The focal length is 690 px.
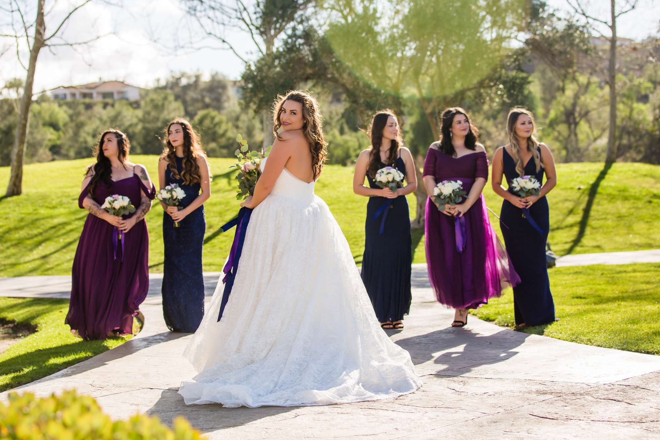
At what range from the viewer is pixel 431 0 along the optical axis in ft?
69.2

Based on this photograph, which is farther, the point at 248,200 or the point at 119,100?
the point at 119,100

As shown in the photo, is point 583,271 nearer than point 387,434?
No

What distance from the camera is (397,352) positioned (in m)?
5.73

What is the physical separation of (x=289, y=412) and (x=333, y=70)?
20.1 m

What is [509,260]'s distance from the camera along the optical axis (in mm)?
7940

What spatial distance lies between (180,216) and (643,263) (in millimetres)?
9572

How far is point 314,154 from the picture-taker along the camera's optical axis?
5.92 meters

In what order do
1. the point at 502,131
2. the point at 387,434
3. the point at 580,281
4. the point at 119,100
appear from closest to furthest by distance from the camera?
the point at 387,434 → the point at 580,281 → the point at 502,131 → the point at 119,100

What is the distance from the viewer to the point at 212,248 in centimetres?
1915

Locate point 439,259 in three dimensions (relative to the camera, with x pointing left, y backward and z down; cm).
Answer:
(-128, -809, 46)

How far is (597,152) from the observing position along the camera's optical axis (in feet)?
169

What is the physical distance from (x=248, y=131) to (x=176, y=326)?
41.5 m

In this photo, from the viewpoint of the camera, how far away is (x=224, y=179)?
27.3m

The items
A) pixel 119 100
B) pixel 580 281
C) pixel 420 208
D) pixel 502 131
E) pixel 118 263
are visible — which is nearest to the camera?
pixel 118 263

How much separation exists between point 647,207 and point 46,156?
148ft

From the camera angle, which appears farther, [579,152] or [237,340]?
[579,152]

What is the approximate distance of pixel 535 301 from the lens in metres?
7.85

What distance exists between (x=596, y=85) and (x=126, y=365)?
50090 millimetres

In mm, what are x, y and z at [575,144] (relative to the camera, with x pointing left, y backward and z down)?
(-16921, -48016, -5200)

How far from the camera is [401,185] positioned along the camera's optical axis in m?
7.99

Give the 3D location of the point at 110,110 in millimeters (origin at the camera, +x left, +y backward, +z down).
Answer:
(17628, -55133, -8835)

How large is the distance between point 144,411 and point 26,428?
2.89 meters
